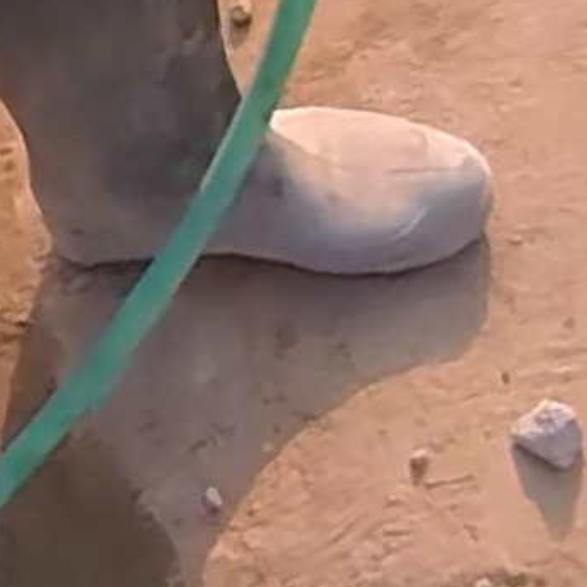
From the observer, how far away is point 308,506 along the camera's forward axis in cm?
67.4

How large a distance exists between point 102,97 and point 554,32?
32.9 cm

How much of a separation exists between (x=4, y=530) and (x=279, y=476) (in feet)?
0.484

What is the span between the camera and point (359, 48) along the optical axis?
2.713 feet

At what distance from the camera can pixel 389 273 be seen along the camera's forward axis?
72.3cm

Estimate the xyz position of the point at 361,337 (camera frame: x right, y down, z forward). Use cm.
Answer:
(3.9, 2.4, 71.5)

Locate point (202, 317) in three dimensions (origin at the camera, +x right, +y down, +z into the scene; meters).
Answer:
(-0.053, 0.013, 0.737)

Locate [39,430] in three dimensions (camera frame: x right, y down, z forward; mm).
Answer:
(-121, 64, 615)

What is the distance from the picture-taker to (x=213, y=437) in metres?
0.705

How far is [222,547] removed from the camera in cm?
66.6

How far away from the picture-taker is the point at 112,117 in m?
0.623

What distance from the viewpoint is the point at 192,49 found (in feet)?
2.013

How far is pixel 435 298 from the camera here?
2.338 feet

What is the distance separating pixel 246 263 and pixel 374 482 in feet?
0.506

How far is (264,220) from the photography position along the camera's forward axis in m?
0.698
